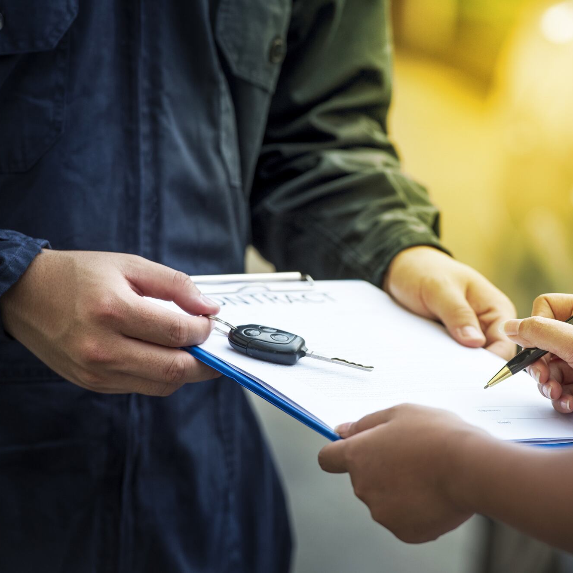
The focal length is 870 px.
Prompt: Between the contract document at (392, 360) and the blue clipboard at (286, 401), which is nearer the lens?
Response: the blue clipboard

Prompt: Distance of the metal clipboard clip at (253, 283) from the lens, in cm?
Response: 66.7 cm

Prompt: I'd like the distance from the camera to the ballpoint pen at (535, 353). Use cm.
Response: 54.3 cm

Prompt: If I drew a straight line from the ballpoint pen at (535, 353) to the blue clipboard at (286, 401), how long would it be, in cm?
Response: 16.0 cm

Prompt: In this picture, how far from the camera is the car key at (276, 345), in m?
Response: 0.540 m

